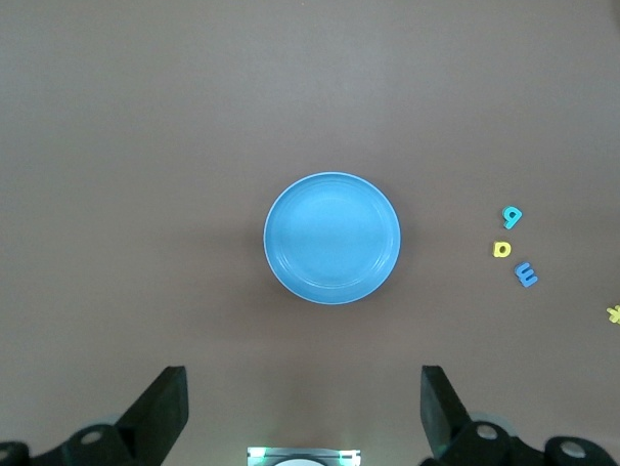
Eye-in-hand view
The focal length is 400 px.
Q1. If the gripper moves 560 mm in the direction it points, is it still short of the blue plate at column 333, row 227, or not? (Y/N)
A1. N.

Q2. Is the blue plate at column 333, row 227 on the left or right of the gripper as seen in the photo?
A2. right

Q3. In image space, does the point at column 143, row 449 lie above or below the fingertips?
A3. Below.

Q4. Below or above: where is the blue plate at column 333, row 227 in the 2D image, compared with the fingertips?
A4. Above.

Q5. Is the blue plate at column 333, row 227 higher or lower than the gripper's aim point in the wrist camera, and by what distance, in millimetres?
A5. up by 20

